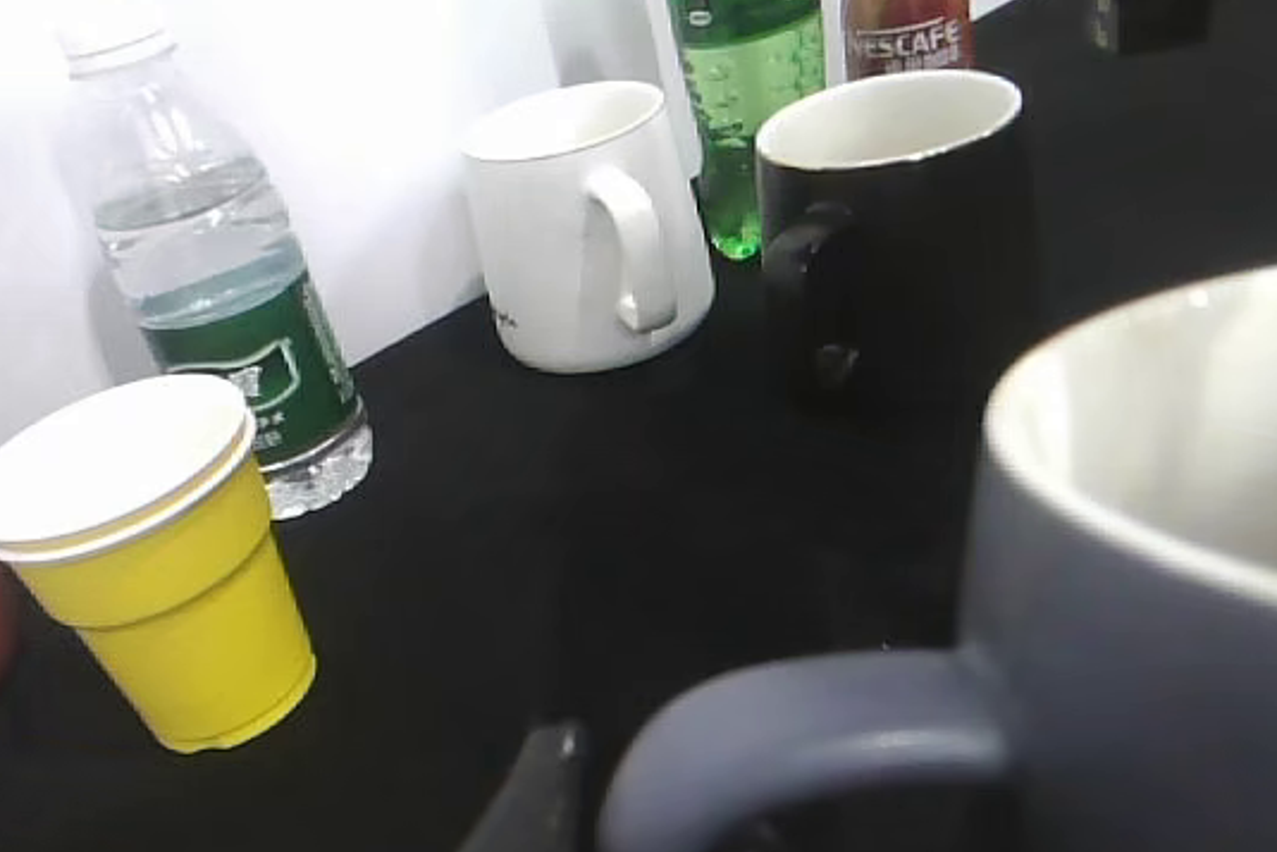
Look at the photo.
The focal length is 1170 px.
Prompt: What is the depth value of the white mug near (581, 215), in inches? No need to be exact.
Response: Looks like 16 in.

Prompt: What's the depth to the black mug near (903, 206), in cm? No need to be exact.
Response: Depth: 34 cm.

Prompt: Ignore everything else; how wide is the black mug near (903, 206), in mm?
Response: Just about 81 mm.

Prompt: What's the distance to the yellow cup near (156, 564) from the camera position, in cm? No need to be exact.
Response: I'd estimate 28 cm.

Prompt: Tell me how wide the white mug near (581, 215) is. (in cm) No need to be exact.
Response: 9 cm or so.

